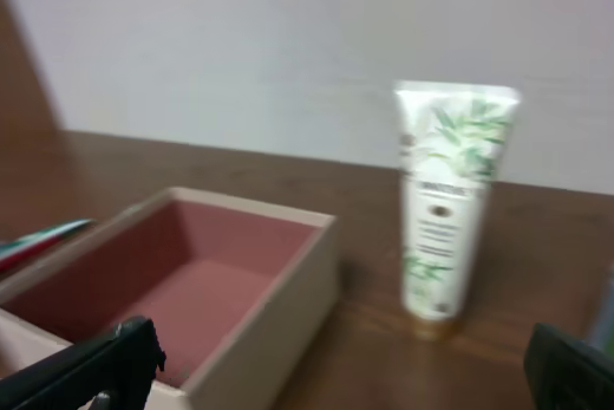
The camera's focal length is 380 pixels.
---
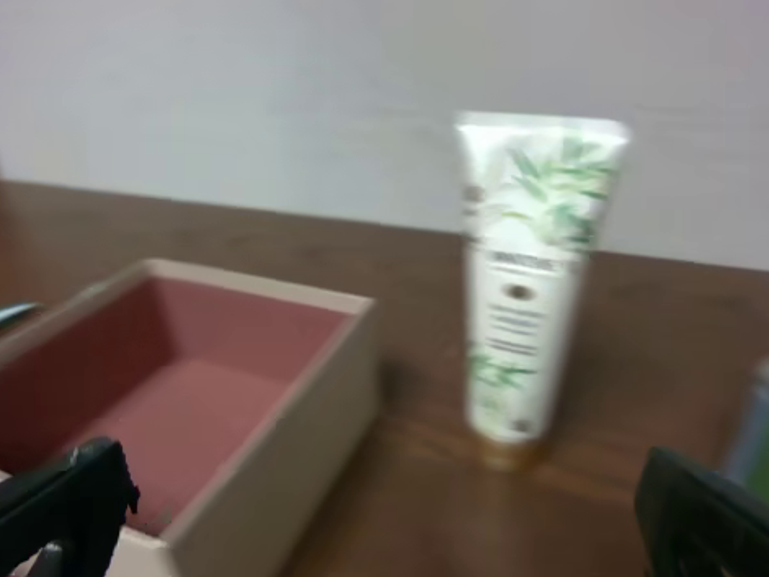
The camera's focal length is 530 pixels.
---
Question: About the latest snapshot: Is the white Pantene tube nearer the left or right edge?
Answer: right

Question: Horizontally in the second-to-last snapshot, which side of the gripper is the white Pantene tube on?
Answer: right

